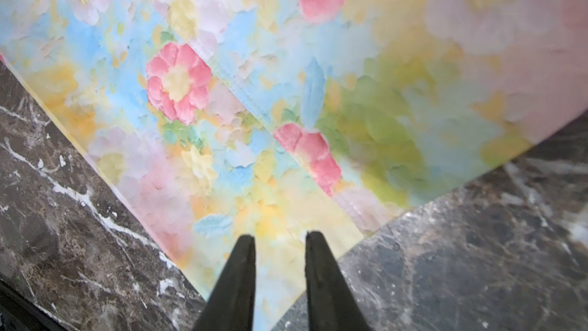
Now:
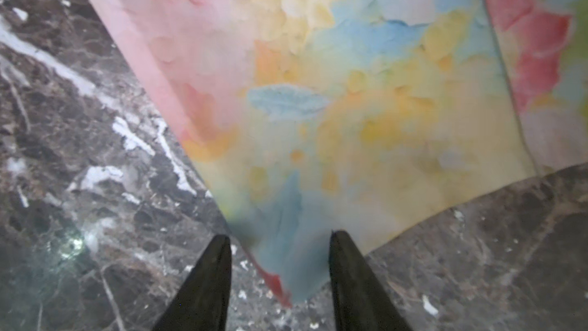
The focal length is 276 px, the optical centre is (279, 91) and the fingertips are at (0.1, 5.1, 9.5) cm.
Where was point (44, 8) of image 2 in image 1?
[120, 208]
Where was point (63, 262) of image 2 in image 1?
out of view
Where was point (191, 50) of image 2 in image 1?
[162, 213]
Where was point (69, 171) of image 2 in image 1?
[153, 285]
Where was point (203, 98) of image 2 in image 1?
[172, 236]
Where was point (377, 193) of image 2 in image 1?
[278, 269]
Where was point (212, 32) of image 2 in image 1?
[170, 199]
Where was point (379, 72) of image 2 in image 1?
[247, 195]
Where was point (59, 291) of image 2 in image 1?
out of view
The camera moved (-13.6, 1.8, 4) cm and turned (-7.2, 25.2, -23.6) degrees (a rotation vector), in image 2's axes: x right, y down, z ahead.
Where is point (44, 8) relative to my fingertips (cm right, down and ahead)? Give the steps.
Same point in image 1: (120, 208)
Lens distortion: small
Corrected for the turn = (120, 208) rotated by (7.2, -25.2, 23.6) degrees = (-155, 80)
Shift in x = -155 - 44 = -199 px
Pixels from centre = -155 - 279 = -434 px
Depth = (focal length * move right - pixels from centre * move ahead) / shift = (276 * (-13.6) - (-434) * 4) / (-199) = (-3753.6 - (-1736)) / (-199) = -2017.6 / (-199) = 10.1 cm
Right of the camera ≈ -8.6 cm
Down from the camera ≈ -2.8 cm
From the fingertips = (right, down, depth) - fingertips = (-8.6, -2.8, 10.1) - (0.1, 5.1, 9.5) = (-8.7, -7.9, 0.6) cm
If I closed now, would that point be between the fingertips? no
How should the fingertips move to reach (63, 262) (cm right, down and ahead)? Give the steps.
Same point in image 1: out of view, so can't triangulate
Estimated depth ≈ 12.4 cm
Right of the camera ≈ -9.7 cm
Down from the camera ≈ 7.2 cm
From the fingertips = (right, down, depth) - fingertips = (-9.7, 7.2, 12.4) - (0.1, 5.1, 9.5) = (-9.8, 2.1, 2.9) cm
If I closed now, would that point be between the fingertips? no
